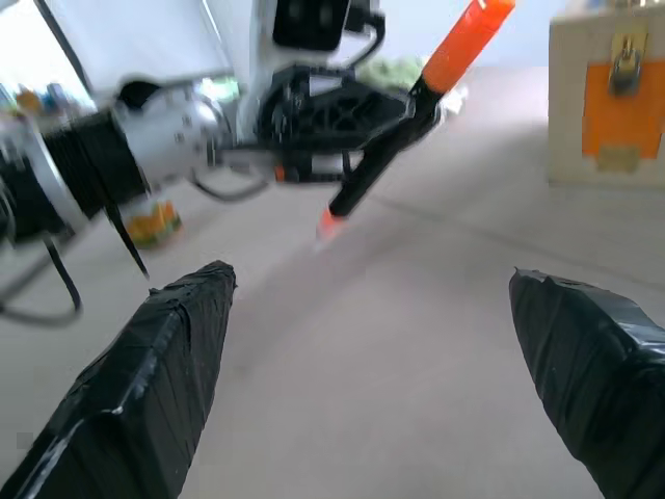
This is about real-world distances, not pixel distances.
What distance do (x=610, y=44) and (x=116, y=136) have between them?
0.320m

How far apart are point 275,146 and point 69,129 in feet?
0.441

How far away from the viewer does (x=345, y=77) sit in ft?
0.660

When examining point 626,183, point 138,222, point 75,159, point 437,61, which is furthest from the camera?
point 138,222

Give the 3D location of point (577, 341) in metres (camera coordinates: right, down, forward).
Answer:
(0.044, 0.016, 0.071)

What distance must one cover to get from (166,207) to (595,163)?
0.404 meters

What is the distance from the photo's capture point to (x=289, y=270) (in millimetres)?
348

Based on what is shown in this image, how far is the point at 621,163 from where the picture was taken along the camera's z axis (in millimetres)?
302

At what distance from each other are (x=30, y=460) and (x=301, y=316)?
249mm

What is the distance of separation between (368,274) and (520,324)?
222mm

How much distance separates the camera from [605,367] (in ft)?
0.209

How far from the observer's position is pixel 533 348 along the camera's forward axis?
86 millimetres

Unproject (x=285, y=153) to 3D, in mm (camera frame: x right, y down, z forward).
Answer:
(-20, -46, 196)

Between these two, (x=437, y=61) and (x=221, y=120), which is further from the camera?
(x=221, y=120)

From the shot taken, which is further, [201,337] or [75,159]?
[75,159]

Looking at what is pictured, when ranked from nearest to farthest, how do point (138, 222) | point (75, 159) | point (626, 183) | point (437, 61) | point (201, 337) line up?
point (201, 337) → point (437, 61) → point (75, 159) → point (626, 183) → point (138, 222)

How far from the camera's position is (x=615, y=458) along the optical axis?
6.3 cm

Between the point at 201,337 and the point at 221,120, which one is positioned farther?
the point at 221,120

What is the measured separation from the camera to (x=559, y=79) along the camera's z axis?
0.294 metres

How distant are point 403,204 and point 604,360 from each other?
1.055 feet

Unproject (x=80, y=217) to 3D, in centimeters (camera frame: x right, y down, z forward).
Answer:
(-15.1, -1.9, 24.8)

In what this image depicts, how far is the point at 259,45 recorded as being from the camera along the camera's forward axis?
20.6 cm

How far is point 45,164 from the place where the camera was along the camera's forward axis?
0.761ft
